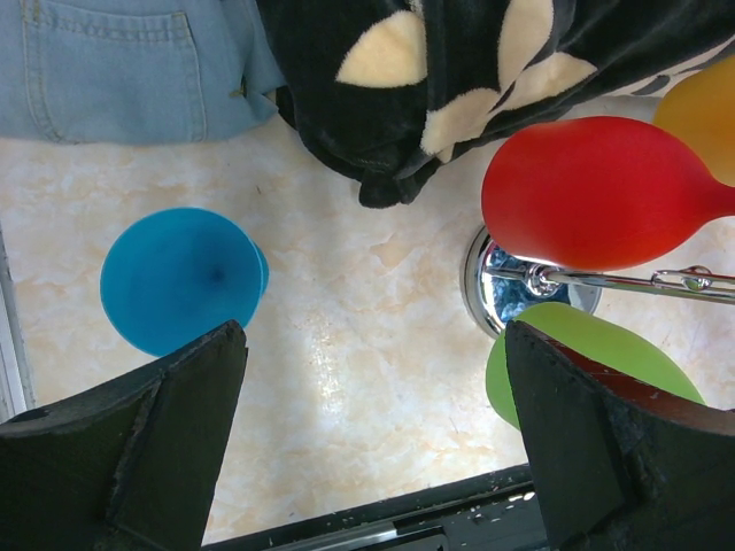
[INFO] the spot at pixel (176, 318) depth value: 11 inches
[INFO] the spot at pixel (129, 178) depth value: 15 inches
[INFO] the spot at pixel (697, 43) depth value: 13 inches
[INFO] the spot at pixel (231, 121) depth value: 15 inches
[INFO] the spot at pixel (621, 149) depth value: 7 inches
